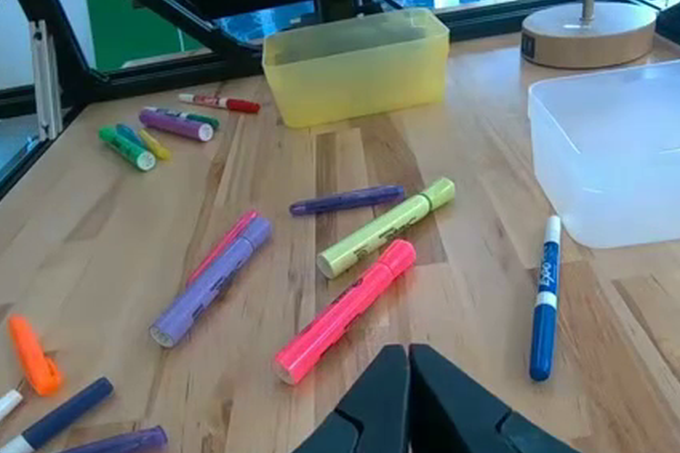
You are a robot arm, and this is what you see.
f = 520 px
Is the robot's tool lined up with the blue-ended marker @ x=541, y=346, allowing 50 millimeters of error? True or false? False.
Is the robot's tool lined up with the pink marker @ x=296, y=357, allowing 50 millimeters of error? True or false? False.
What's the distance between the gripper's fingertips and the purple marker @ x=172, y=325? 9.1 inches.
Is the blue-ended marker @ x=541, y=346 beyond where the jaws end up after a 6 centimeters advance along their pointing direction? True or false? True.
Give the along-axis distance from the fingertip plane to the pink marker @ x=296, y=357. 5.6 inches.
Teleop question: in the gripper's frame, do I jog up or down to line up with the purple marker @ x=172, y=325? Down.
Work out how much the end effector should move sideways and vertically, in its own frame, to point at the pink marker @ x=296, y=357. Left: 1.8 inches, down: 3.2 inches.
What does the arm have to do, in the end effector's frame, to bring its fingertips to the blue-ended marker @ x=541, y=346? Right: 3.1 inches, down: 2.7 inches, forward: 5.3 inches.
